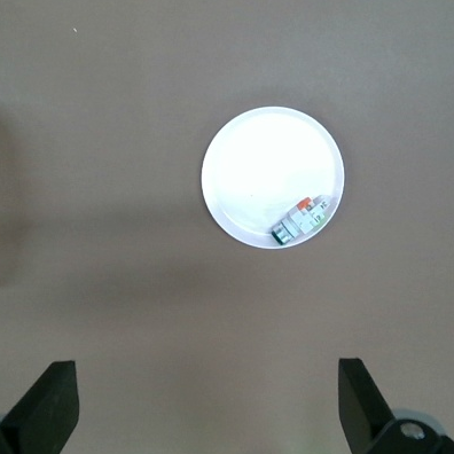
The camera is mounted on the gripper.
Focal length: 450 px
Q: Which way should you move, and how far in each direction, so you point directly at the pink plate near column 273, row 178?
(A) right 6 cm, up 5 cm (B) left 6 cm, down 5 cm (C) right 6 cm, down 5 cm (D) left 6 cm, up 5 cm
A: A
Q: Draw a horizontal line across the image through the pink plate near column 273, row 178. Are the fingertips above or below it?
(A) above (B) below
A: B
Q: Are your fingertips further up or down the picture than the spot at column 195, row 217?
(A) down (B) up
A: A
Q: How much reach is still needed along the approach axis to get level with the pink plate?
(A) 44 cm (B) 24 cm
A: A
